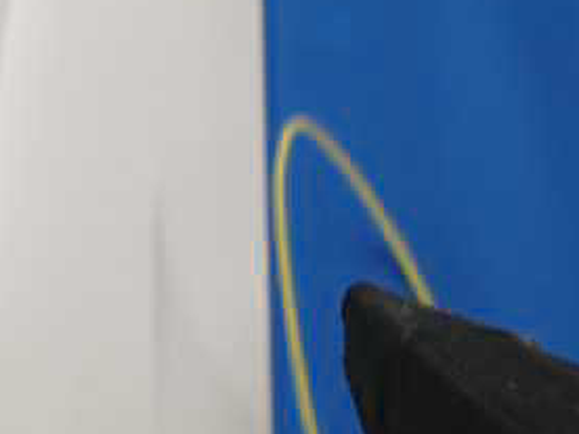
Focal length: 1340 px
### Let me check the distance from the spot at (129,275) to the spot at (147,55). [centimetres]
Roughly 8.6 centimetres in a straight line.

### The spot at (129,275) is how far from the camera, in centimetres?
The depth is 36.7 centimetres.

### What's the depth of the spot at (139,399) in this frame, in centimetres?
Looks like 34.4 centimetres.

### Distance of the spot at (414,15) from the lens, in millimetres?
Somewhere near 445 millimetres.

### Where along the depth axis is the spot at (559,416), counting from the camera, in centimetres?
The spot at (559,416) sits about 10.2 centimetres away.

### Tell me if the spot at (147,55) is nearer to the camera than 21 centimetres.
No

